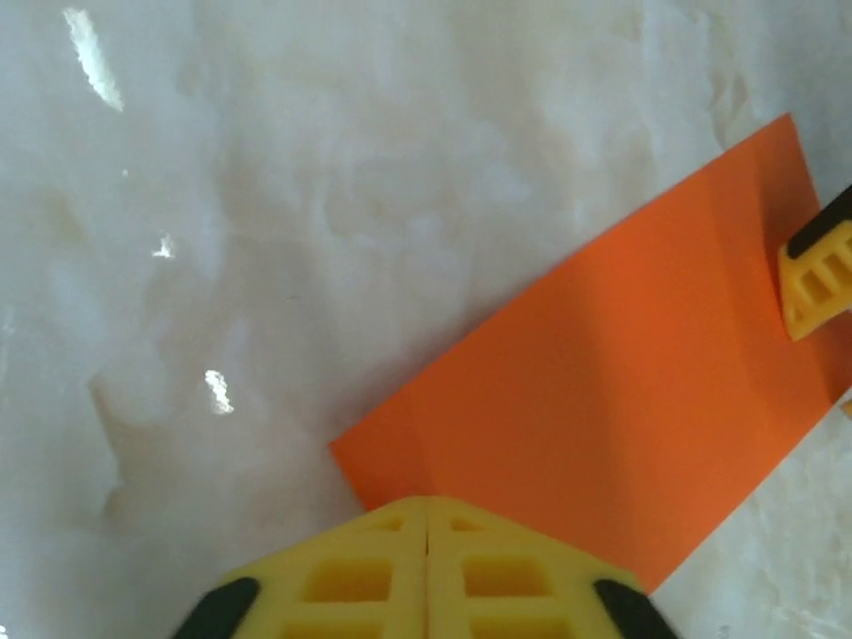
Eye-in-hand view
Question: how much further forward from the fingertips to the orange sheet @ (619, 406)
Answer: Approximately 5.3 cm.

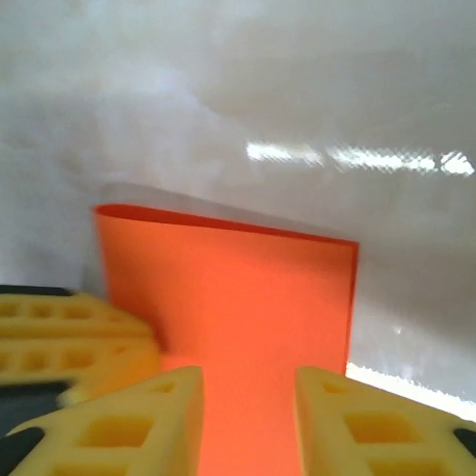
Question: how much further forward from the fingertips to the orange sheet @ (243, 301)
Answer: Approximately 3.7 cm.

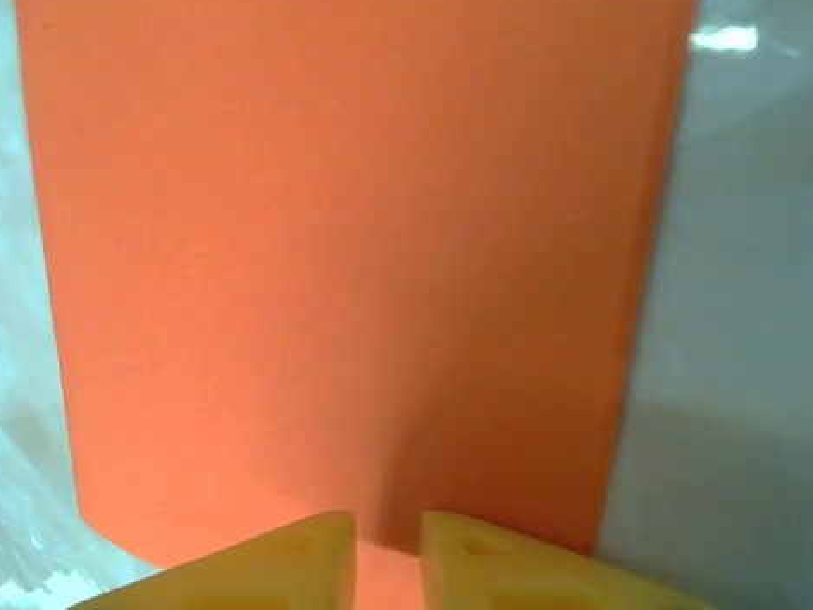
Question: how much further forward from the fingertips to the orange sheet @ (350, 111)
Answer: Approximately 0.8 cm.

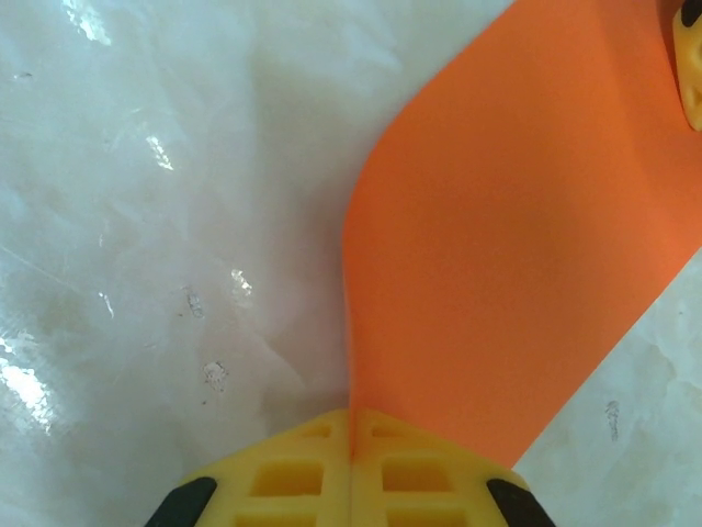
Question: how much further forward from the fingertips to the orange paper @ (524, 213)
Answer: Approximately 4.0 cm.

